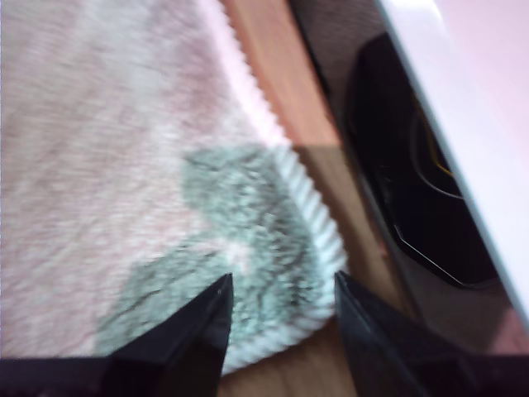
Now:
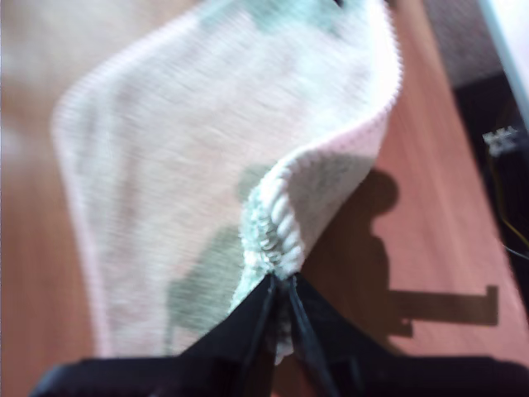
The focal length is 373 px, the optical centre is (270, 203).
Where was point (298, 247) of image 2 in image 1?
moved
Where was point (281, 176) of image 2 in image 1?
moved
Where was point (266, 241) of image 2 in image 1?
moved
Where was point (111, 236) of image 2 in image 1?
out of view
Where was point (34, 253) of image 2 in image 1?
out of view
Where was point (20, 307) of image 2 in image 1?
out of view
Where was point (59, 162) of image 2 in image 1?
out of view
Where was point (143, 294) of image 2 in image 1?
out of view
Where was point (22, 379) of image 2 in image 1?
out of view
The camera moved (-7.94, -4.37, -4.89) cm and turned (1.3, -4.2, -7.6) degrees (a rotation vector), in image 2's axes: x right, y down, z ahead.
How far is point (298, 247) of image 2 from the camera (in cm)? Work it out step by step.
Same point in image 1: it moved, so can't triangulate
Depth by eye ≈ 13.0 cm
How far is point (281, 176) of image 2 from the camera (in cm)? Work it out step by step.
Same point in image 1: it moved, so can't triangulate
Depth by eye ≈ 13.4 cm
